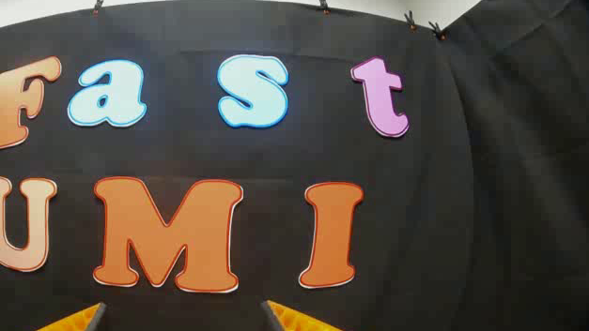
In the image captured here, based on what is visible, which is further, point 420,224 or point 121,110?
point 420,224

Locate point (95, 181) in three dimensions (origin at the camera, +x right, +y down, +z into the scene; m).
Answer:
(-0.472, 0.041, 0.626)

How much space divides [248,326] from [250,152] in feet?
1.610

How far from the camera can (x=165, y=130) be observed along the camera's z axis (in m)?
0.695

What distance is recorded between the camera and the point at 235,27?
0.855 meters

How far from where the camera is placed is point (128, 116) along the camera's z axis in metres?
0.684

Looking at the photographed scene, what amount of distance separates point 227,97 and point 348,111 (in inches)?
12.86

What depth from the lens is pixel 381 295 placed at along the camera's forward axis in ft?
2.449

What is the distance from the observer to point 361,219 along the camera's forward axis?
765 millimetres

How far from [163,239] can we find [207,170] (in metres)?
0.213

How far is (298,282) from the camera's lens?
698mm

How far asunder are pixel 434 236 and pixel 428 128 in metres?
0.360

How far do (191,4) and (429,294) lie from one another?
1268 millimetres

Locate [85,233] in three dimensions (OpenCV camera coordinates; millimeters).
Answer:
(-492, 190, 600)

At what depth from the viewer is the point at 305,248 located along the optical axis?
716 mm

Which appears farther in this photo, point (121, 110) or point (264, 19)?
point (264, 19)

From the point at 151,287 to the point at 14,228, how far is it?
439 millimetres

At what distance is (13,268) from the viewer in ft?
1.751

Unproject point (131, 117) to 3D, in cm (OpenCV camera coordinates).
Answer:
(-40.0, -14.5, 68.5)

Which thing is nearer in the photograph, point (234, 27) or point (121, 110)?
point (121, 110)

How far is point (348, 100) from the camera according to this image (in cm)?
84.8
